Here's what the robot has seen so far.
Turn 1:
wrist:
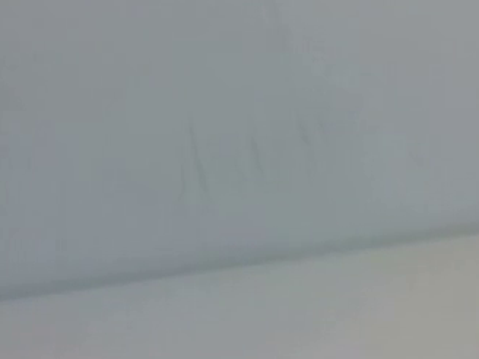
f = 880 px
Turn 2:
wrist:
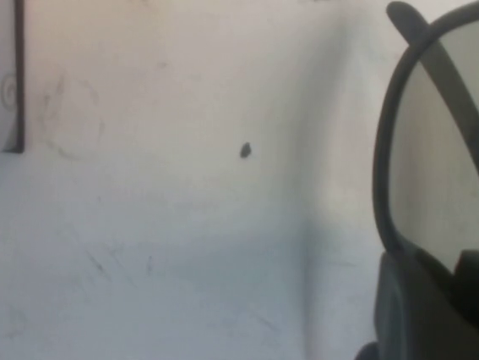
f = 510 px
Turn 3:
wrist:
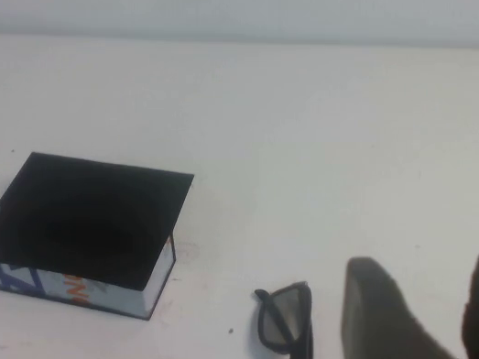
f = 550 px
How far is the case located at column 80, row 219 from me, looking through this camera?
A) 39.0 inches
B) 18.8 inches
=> B
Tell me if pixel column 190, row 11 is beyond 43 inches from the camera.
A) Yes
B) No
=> B
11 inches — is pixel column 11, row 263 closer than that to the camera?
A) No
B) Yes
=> A
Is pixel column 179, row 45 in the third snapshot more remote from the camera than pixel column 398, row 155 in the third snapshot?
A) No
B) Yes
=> B
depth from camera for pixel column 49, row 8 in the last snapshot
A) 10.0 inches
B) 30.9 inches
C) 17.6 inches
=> B
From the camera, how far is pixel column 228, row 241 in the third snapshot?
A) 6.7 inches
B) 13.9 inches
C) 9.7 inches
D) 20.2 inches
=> D
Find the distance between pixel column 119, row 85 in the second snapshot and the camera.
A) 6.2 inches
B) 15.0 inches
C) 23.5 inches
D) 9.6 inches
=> A
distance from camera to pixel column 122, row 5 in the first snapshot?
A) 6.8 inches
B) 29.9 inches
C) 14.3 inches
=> B
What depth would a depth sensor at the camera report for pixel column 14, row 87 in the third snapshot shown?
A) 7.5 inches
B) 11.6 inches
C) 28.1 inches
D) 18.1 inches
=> C
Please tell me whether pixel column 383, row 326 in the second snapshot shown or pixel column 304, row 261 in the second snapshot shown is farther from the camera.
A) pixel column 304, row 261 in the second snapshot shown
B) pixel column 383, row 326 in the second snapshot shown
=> A
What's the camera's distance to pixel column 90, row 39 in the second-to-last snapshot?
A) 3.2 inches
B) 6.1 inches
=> B
